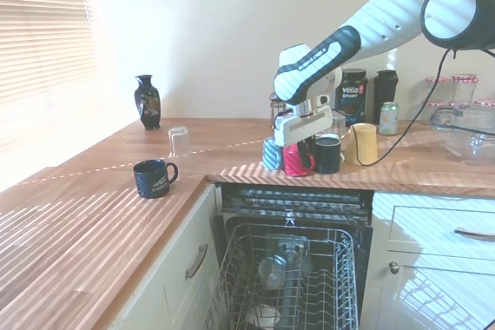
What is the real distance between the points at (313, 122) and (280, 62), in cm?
19.9
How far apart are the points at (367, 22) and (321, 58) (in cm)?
10.8
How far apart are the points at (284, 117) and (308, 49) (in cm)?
18.5
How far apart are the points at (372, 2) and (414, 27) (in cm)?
9.4
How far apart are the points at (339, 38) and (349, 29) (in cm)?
2.3
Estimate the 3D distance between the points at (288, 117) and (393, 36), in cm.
35.7
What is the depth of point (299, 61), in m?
0.763
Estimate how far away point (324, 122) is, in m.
1.013
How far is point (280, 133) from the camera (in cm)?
93.7
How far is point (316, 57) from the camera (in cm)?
72.2
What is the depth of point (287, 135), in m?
0.950
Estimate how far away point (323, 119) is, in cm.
101.0
